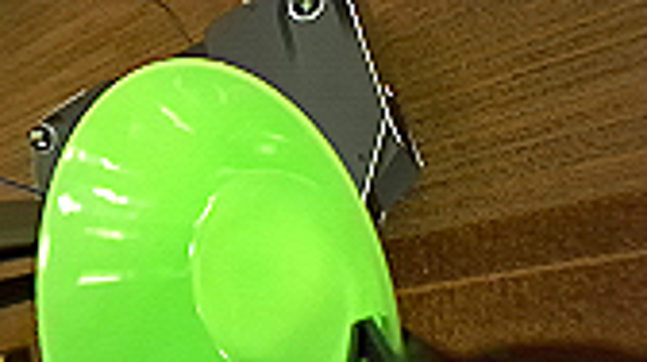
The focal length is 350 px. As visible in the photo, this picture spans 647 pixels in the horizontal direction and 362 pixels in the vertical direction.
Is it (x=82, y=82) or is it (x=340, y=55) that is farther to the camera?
(x=82, y=82)

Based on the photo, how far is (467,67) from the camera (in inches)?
26.91

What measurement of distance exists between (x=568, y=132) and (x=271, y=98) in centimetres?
70.0

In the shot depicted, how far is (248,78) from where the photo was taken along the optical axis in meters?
0.139

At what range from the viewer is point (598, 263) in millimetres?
656

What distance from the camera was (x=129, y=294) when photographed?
0.562 feet

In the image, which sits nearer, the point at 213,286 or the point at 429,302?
the point at 213,286

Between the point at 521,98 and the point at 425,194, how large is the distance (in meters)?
0.252

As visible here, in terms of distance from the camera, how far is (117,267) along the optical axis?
172mm

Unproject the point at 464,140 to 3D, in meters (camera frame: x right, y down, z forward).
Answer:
(0.274, -0.078, 0.674)

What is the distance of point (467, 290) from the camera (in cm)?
71.6

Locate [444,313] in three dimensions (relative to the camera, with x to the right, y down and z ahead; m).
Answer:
(0.258, 0.281, 0.735)

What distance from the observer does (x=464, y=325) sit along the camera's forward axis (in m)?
0.725

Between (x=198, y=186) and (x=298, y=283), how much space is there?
0.071 m

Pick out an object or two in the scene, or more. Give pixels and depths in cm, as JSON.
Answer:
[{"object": "light green bowl", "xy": [213, 217], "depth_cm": 18.2}, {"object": "wood-grain floor", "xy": [544, 144], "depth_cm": 65.7}]

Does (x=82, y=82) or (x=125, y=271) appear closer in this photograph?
(x=125, y=271)

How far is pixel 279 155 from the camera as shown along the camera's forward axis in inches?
6.41

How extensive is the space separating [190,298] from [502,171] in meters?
0.644
